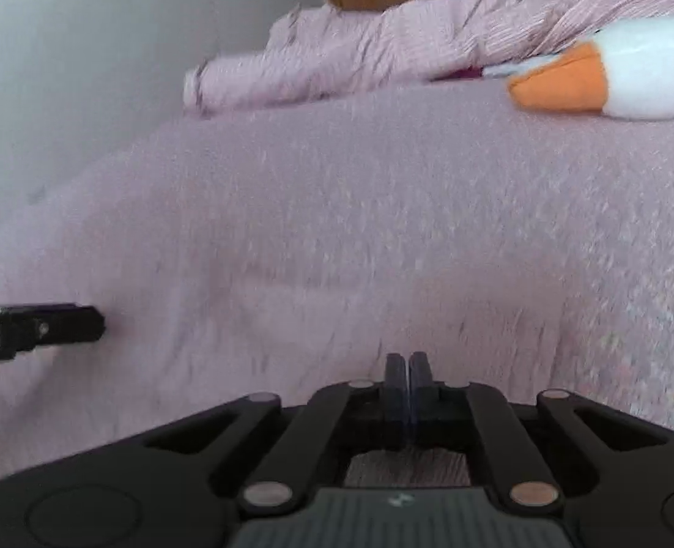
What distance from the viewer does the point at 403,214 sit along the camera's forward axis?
35.0 centimetres

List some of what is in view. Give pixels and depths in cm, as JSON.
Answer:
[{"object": "bedspread", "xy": [456, 219], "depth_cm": 32.7}]

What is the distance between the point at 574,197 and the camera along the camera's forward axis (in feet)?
1.019

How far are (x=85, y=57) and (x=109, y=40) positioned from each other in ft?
0.514

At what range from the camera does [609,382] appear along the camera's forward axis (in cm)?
17.3

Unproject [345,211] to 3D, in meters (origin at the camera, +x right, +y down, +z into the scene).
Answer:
(0.007, -0.052, 0.377)

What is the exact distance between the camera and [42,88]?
5.009ft

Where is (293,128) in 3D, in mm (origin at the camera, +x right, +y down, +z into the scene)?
(-64, -201, 616)

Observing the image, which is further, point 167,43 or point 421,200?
point 167,43

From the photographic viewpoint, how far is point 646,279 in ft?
0.720

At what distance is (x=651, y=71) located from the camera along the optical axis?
371mm

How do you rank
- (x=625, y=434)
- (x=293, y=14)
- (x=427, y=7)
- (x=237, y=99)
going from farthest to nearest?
(x=293, y=14)
(x=237, y=99)
(x=427, y=7)
(x=625, y=434)

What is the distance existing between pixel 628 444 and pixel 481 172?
0.345 meters

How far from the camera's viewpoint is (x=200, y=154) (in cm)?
63.4

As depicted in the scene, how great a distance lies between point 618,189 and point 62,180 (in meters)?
2.026

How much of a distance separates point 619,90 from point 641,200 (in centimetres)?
19.3

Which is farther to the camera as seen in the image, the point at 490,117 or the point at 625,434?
the point at 490,117

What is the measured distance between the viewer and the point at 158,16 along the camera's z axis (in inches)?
75.56
